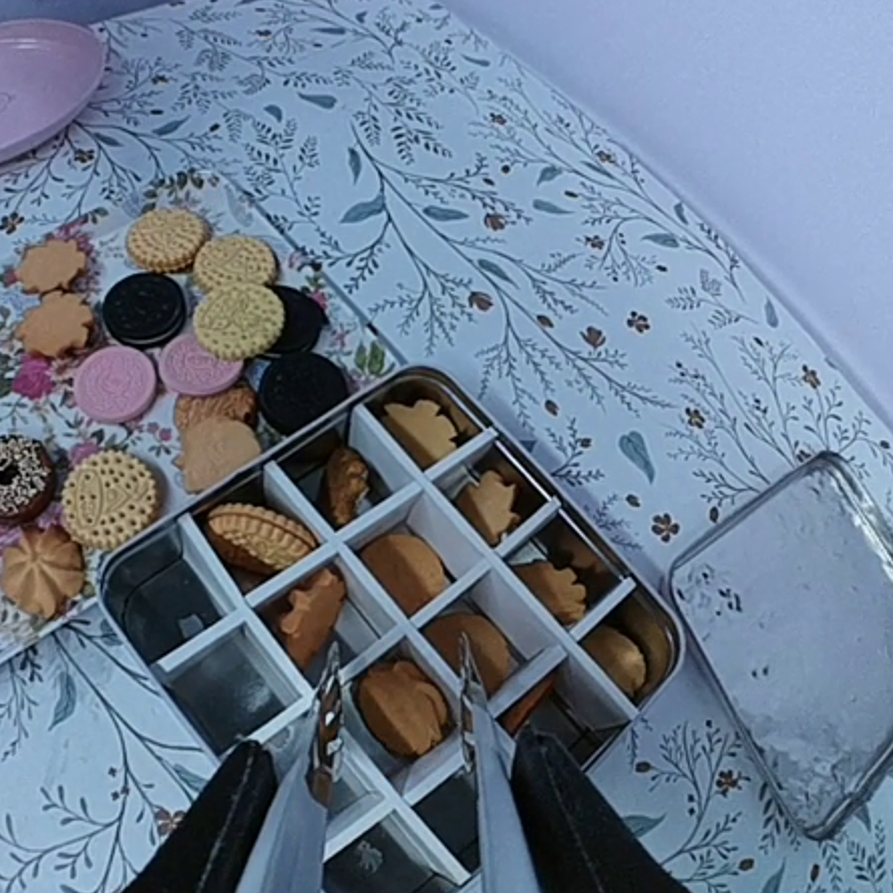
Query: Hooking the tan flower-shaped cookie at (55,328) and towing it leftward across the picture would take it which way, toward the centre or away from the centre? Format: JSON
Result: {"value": "away from the centre"}
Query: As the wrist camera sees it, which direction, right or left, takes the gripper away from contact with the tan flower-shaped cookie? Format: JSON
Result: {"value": "right"}
